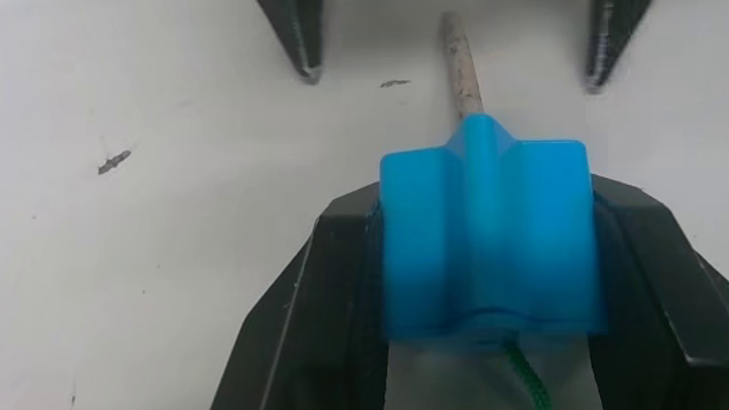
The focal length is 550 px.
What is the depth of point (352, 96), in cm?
11.5
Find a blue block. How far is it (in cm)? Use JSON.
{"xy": [490, 249], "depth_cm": 7.2}
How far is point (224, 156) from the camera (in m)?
0.112
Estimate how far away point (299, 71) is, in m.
0.116
